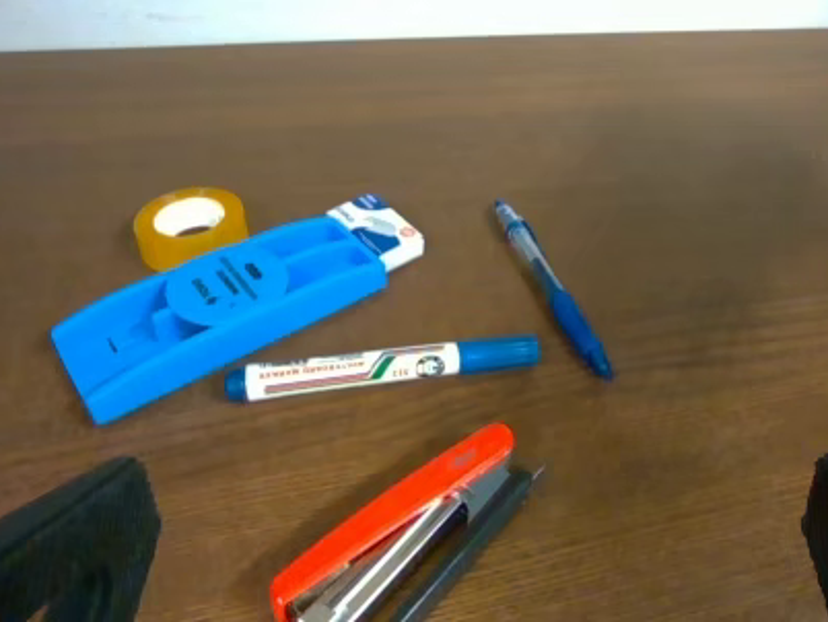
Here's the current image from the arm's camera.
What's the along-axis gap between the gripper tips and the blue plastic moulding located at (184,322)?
Estimated 17.7 centimetres.
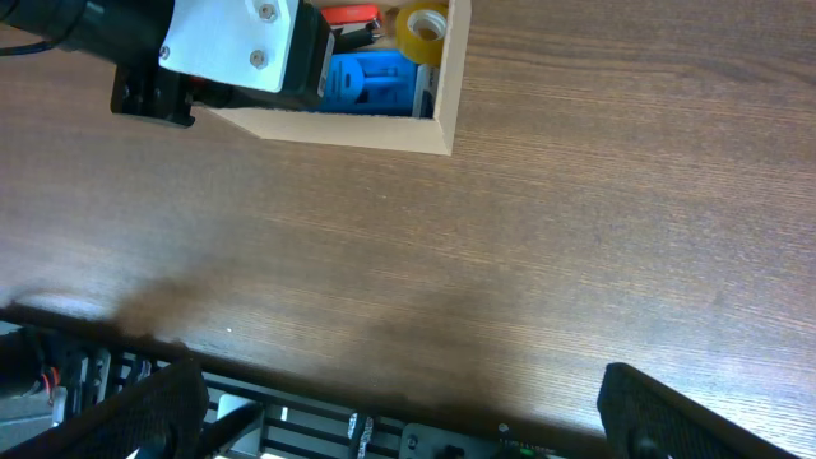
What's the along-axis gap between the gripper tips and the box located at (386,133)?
Estimated 25.5 centimetres.
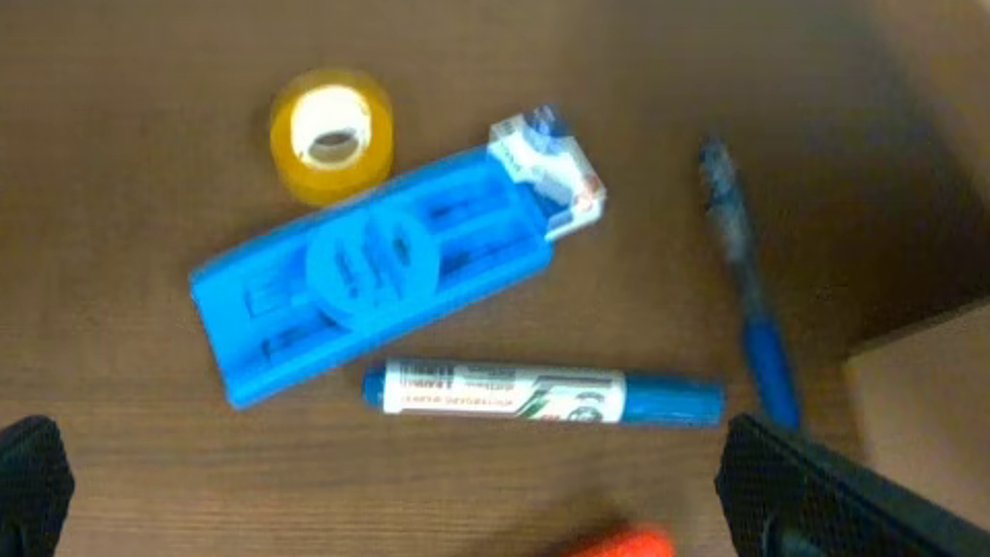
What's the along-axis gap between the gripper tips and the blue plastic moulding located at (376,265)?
Estimated 16.3 centimetres.
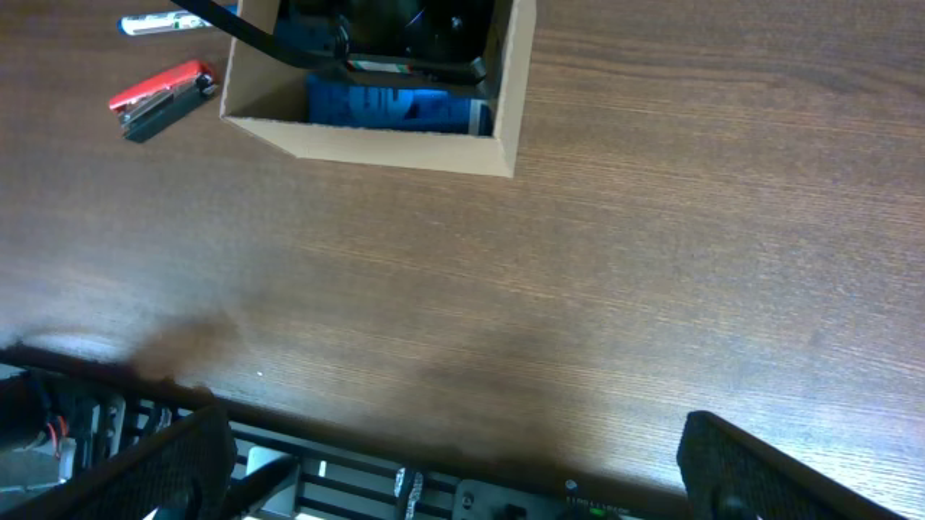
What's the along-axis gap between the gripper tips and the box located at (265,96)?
Estimated 30.8 centimetres.
